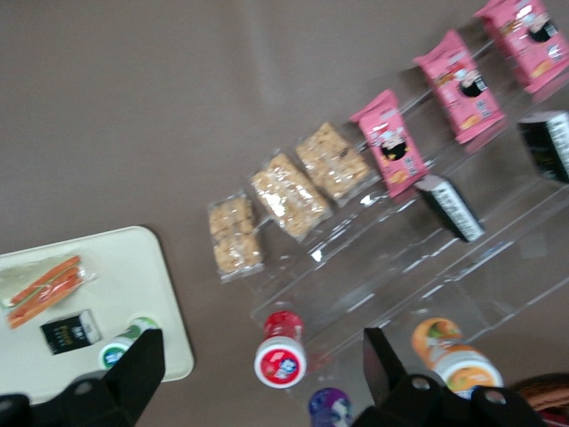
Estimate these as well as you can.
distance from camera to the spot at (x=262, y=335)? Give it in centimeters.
Roughly 55.3 cm from the viewpoint.
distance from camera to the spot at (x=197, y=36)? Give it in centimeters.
Roughly 47.7 cm from the viewpoint.
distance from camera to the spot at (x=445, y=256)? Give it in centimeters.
Roughly 51.2 cm from the viewpoint.
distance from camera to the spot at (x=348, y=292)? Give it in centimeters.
Roughly 52.9 cm from the viewpoint.
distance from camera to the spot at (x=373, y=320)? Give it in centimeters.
Roughly 53.4 cm from the viewpoint.
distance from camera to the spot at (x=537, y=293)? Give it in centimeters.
Roughly 50.6 cm from the viewpoint.
